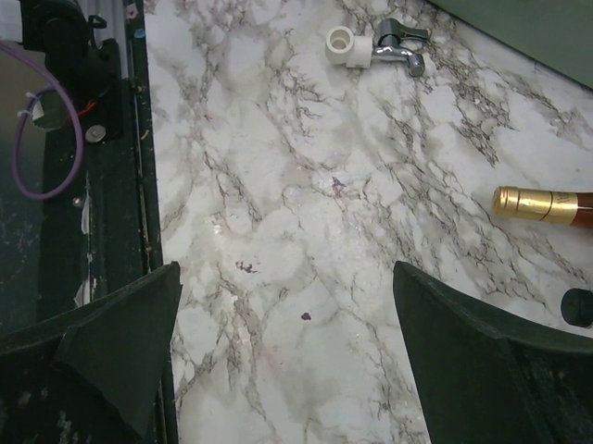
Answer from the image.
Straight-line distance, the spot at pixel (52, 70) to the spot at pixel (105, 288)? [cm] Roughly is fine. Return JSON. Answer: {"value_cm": 29}
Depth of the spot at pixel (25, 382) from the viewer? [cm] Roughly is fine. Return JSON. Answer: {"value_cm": 7}
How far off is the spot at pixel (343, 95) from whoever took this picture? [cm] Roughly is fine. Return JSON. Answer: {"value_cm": 46}
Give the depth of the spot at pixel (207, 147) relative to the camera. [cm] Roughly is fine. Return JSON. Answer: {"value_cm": 46}
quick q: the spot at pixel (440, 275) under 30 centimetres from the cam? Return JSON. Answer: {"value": false}
